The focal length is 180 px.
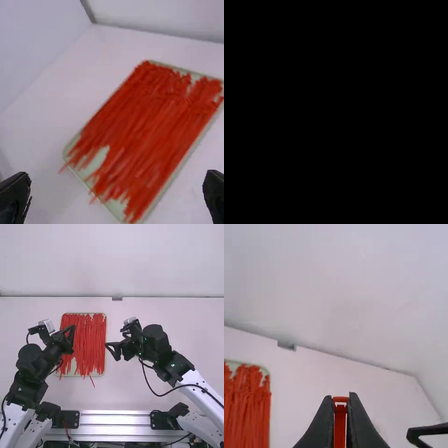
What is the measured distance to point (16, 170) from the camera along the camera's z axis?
52.0 centimetres

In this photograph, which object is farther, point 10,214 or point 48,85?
point 48,85

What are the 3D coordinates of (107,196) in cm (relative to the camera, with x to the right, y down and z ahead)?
(-0.9, 17.4, 37.4)

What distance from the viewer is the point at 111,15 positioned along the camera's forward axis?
0.752 meters

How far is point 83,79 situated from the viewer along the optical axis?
638 millimetres

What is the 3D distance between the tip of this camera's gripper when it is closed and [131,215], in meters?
0.289

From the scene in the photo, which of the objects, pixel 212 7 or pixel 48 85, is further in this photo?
pixel 48 85

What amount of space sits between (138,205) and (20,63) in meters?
0.665

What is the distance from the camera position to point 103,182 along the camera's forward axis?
393 millimetres

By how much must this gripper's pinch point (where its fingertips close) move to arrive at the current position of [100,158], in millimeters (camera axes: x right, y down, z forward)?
(-31, 74, 338)

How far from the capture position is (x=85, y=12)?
812 mm

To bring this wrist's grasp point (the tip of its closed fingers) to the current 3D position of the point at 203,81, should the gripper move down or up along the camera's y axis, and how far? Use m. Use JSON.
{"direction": "up", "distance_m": 0.108}

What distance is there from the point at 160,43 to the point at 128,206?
48.7 cm

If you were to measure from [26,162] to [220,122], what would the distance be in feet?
1.658

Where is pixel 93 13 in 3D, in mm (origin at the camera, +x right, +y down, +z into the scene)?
(-83, -446, 829)

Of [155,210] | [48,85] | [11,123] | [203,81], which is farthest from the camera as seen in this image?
[48,85]

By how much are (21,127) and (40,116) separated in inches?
3.09

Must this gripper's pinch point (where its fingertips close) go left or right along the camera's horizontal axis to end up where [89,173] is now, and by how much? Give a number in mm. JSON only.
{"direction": "left", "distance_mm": 54}

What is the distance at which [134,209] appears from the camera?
33.8 centimetres

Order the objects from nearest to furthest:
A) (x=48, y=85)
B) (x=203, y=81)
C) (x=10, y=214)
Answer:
(x=10, y=214) < (x=203, y=81) < (x=48, y=85)

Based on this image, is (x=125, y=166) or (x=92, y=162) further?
(x=92, y=162)

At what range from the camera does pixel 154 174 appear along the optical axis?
35.5 cm

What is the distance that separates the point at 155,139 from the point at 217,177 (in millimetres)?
321

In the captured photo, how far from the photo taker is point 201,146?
358mm

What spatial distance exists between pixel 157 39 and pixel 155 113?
0.302 meters

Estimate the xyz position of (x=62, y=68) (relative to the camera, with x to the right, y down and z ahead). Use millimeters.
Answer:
(-196, -172, 735)

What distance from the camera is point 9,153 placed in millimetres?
573
